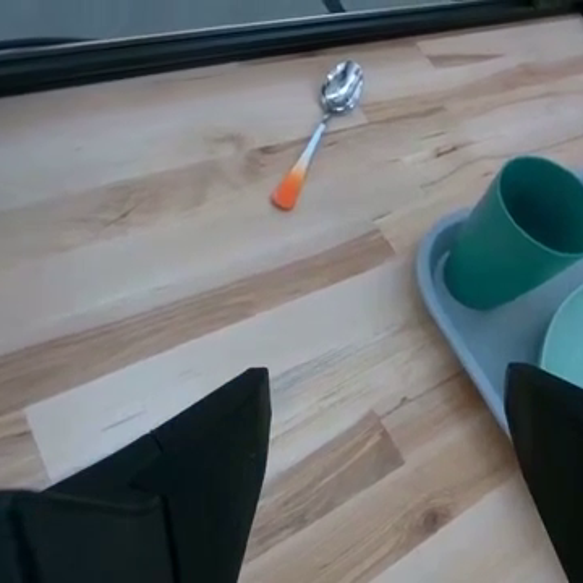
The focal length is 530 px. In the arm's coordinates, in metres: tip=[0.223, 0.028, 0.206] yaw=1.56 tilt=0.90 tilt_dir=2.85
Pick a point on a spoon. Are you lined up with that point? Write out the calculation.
Spoon: at (342, 88)
Going straight down, the gripper lands at: (229, 510)
Gap right in the picture ≈ 0.060 m
Gap up in the picture ≈ 0.347 m
Picture right, in the arm's axes = (cos(yaw), sin(yaw)) = (cos(1.56), sin(1.56)) = (0.011, 1.000)
Picture up, in the arm's axes = (-sin(yaw), cos(yaw)) = (-1.000, 0.011)
Move = gap right × picture right + gap up × picture up = 0.060 × (0.011, 1.000) + 0.347 × (-1.000, 0.011) = (-0.346, 0.064) m
Target = tip + move = (0.223, 0.028) + (-0.346, 0.064) = (-0.123, 0.092) m
Length of the move = √((-0.346)² + 0.064²) = 0.352 m
Lined up (within 0.02 m)? 0.352 ≥ 0.02, so no
